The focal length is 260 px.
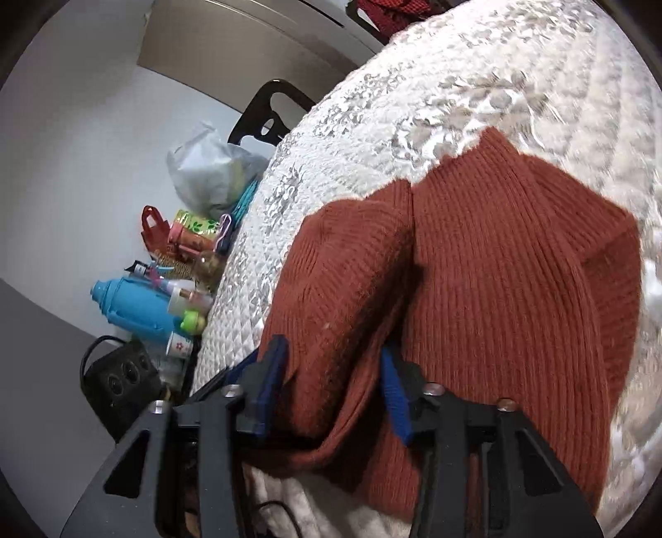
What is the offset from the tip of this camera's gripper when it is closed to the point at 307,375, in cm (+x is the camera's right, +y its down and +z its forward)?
(-1.1, 0.6, -2.3)

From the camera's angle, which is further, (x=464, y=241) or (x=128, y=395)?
(x=128, y=395)

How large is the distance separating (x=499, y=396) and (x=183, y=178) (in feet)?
3.392

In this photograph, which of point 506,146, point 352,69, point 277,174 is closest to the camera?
point 506,146

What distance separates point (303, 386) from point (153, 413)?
0.065 m

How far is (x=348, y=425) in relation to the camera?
99 millimetres

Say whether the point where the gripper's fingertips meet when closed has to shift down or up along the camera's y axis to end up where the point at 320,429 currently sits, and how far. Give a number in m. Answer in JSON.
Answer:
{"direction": "down", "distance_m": 0.032}

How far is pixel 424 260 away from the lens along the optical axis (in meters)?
0.127

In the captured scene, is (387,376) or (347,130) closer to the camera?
(387,376)

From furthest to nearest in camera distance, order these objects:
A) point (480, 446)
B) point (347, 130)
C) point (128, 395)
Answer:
point (347, 130) > point (128, 395) > point (480, 446)

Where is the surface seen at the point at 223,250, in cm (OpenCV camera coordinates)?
(-30.5, -7.8, 68.9)

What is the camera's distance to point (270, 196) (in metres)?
0.514

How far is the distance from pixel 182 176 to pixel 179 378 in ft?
2.334

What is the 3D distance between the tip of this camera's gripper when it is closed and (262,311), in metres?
0.200

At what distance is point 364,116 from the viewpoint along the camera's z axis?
302mm

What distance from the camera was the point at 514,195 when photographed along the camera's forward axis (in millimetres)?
91

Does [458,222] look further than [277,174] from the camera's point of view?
No

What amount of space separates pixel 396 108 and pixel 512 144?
0.583 ft

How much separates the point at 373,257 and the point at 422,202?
0.060 metres

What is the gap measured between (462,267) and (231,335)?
35.4 cm

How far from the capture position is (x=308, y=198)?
33.7 centimetres

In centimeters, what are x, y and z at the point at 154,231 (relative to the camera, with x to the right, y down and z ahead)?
(-64.5, -17.1, 77.6)

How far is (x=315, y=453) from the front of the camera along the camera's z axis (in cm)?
9.5

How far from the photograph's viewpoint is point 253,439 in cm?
6.5

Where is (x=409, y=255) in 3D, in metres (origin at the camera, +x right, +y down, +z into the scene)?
(0.040, -0.011, 0.122)

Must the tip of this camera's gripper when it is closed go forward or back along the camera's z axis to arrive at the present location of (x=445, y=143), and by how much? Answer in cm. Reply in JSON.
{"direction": "forward", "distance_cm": 3.4}

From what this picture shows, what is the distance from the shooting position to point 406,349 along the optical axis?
0.386ft
